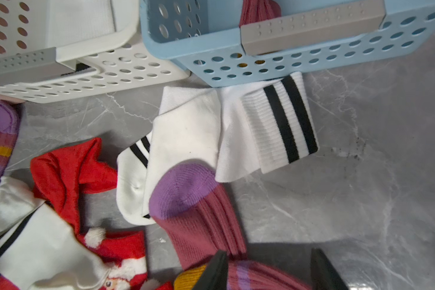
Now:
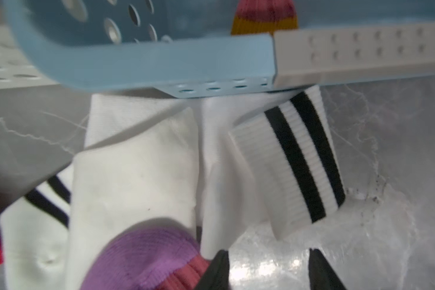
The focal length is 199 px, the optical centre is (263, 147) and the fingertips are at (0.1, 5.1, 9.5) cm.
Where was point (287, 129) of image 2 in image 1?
[276, 97]
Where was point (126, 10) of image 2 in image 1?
[185, 21]
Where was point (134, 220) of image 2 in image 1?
[181, 158]
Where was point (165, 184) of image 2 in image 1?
[199, 135]
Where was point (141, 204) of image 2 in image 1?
[186, 148]
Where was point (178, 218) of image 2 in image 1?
[207, 159]
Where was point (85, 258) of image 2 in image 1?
[154, 178]
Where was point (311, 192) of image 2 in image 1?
[288, 139]
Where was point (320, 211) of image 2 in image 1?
[295, 153]
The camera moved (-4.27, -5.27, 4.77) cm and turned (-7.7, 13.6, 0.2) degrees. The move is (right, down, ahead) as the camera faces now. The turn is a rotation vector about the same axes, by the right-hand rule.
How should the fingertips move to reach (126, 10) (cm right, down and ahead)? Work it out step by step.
In image 1: (185, 21)
Lens distortion: small, but non-square pixels can throw off triangulation
Depth by eye ≈ 8.6 cm
Right of the camera ≈ -5.9 cm
Down from the camera ≈ -5.5 cm
Offset = (right, down, depth) - fingertips = (-5.9, -5.5, 8.6) - (0.1, 5.1, 9.5) = (-6.0, -10.6, -0.9) cm
If I closed now, would that point be between the fingertips? no
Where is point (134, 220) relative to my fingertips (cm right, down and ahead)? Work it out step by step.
In image 1: (181, 158)
Lens distortion: small
Corrected for the turn = (181, 158) rotated by (7.7, -13.6, -0.2) degrees = (118, 131)
Parallax in y = 131 - 220 = -89 px
Pixels from centre = 131 - 147 = -16 px
Depth = (focal length · move down - pixels from centre · move ahead) / parallax = (199 · (-5.27) - (-16) · 4.77) / (-89) = (-1048.73 - (-76.32)) / (-89) = -972.41 / (-89) = 10.9 cm
Right of the camera ≈ -7.1 cm
Down from the camera ≈ 3.8 cm
Offset = (right, down, depth) - fingertips = (-7.1, 3.8, 10.9) - (0.1, 5.1, 9.5) = (-7.2, -1.3, 1.4) cm
If I closed now, would that point be between the fingertips? no
